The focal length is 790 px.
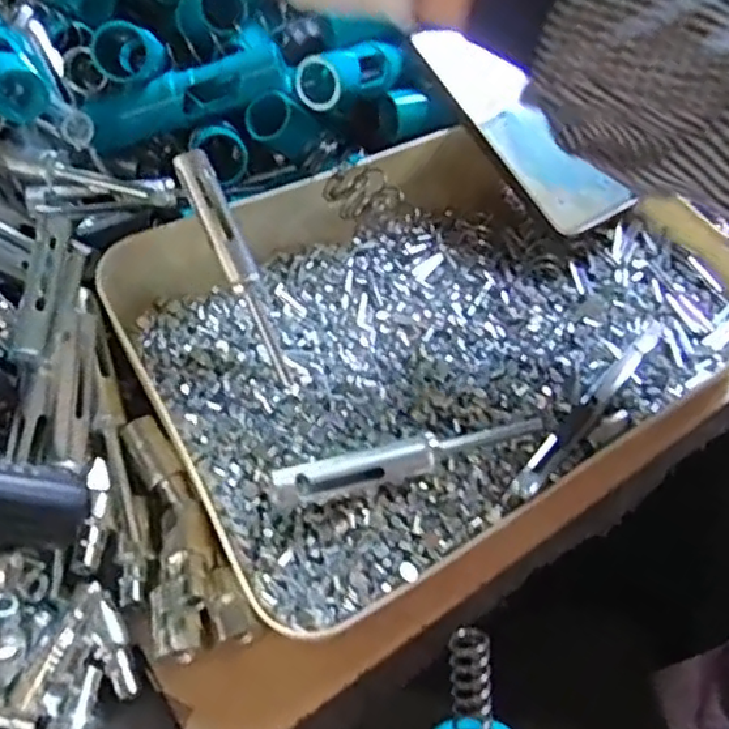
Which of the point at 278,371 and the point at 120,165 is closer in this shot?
the point at 278,371

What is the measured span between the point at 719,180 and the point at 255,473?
0.242m

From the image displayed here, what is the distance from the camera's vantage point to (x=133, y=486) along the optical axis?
0.395 meters

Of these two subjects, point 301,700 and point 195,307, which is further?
point 195,307

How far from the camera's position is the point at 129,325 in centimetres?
43.5

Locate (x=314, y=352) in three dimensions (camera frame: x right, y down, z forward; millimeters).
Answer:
(-27, -7, 428)

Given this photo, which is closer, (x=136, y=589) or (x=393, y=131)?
(x=136, y=589)

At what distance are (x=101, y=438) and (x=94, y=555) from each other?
5.6cm

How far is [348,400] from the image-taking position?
15.81 inches

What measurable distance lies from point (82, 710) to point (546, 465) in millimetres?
228

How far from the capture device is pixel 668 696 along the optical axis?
1.845 feet

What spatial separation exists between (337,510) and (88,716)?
5.31 inches

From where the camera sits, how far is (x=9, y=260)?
0.431m

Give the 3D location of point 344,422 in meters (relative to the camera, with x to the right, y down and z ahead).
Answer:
(-0.010, 0.028, 0.391)

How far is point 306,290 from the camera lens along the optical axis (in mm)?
455

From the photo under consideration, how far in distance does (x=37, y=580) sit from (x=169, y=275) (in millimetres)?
168

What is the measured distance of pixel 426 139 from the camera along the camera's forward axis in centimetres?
47.1

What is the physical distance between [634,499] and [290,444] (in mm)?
195

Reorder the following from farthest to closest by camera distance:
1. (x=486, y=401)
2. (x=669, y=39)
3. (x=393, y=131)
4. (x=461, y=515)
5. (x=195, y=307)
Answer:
(x=393, y=131)
(x=195, y=307)
(x=486, y=401)
(x=461, y=515)
(x=669, y=39)

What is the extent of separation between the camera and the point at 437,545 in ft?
1.159

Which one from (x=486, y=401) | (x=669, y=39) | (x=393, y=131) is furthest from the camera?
(x=393, y=131)

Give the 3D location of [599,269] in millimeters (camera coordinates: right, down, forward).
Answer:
(142, -57, 470)

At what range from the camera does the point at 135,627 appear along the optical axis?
1.234ft
